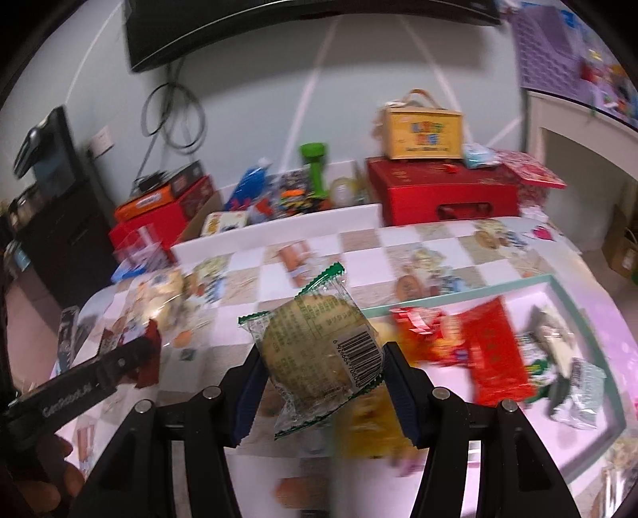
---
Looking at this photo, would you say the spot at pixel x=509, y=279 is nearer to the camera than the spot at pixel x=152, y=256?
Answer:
Yes.
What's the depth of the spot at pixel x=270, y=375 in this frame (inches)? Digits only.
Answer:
4.1
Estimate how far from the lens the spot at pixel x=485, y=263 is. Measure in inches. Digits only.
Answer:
11.6
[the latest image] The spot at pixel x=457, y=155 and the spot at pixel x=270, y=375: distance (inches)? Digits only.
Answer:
26.0
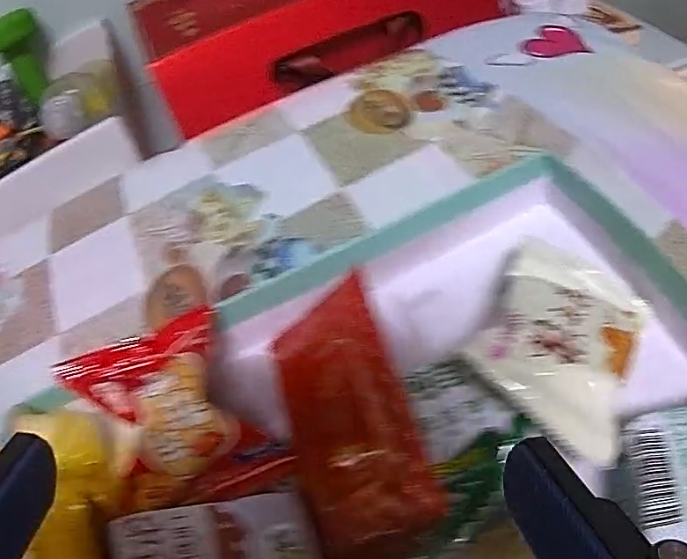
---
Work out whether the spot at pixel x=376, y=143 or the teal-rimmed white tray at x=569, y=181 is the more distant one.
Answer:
spot at pixel x=376, y=143
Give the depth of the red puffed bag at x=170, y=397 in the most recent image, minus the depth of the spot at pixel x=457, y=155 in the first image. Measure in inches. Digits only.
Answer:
-13.0
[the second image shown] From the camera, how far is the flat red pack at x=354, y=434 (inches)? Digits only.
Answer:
7.1
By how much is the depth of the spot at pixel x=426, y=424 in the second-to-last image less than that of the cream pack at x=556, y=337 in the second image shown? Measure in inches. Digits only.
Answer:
4.2
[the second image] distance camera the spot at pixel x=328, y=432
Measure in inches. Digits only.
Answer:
7.4
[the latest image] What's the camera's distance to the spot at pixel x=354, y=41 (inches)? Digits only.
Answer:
17.6
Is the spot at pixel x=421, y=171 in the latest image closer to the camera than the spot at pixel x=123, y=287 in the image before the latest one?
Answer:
Yes.
